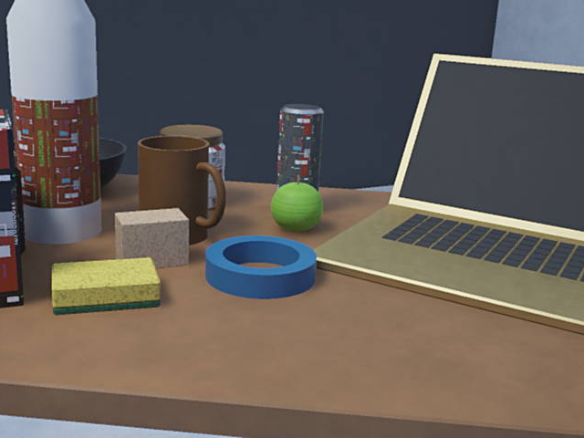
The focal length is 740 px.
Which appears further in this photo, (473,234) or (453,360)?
(473,234)

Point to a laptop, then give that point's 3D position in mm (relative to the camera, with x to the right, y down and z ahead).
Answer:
(525, 199), at (279, -24, 893)

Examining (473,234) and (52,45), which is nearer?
(52,45)

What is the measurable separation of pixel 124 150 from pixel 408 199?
0.377 metres

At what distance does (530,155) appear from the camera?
908mm

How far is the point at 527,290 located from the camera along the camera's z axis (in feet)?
2.302

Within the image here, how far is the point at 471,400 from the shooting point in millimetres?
532

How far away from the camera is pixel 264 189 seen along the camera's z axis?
1.039m

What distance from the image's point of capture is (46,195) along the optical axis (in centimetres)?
77.2

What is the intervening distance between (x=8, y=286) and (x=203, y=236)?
0.243 m

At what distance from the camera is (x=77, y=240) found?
798 mm

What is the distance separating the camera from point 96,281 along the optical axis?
0.635m

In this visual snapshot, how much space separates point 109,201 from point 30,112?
0.726 feet

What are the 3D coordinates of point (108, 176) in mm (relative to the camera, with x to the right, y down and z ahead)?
(-237, -55, 944)

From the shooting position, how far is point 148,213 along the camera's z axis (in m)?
0.744

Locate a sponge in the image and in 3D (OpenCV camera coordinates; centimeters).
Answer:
[104, 286], at (-16.1, 5.8, 63.0)

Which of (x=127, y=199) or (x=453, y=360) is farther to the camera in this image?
(x=127, y=199)

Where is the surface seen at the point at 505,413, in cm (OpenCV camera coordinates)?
(14.9, 13.5, 51.7)

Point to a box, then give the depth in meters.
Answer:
[153,236], 0.726 meters

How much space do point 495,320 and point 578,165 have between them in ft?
1.018
